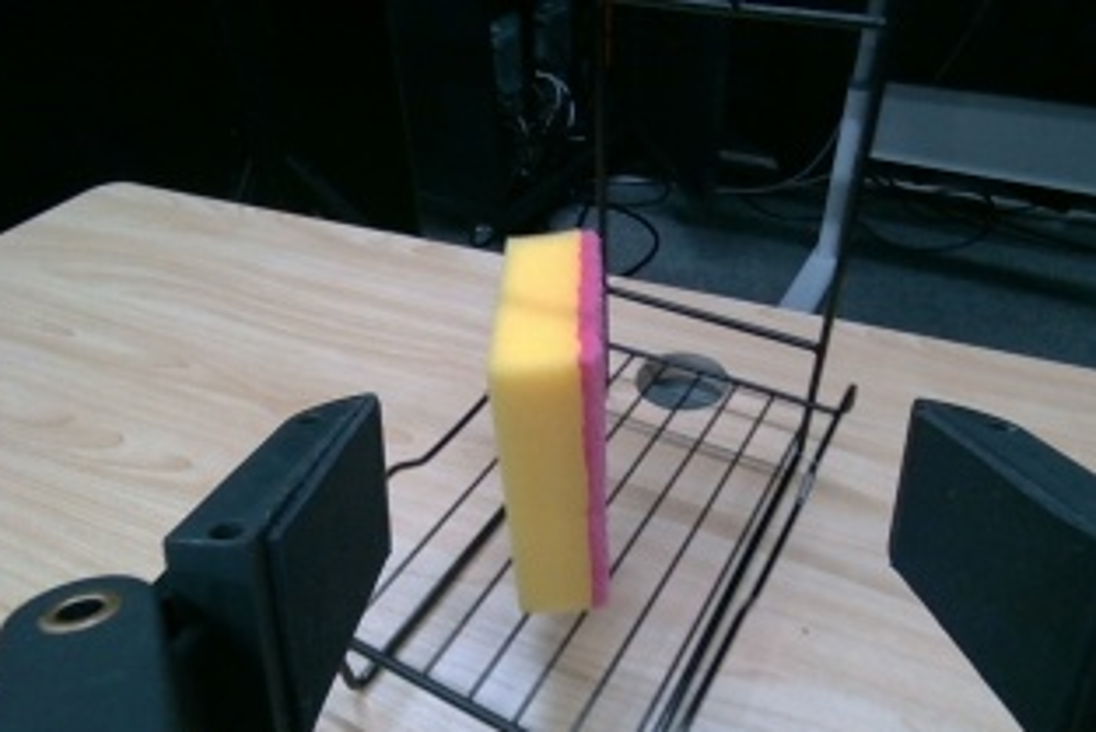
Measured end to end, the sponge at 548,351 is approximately 0.12 metres.
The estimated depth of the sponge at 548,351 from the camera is 0.20 metres.
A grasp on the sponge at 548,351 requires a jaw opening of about 0.03 metres.
